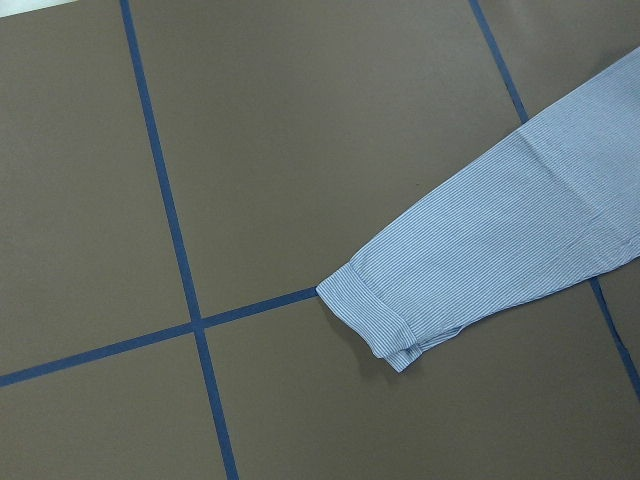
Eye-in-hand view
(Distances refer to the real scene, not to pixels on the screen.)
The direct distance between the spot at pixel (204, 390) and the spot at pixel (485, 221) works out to 13 in.
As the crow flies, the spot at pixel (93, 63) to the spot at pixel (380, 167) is 13 in.
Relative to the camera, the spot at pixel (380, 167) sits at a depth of 20 in.
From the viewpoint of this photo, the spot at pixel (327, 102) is 20 in away.
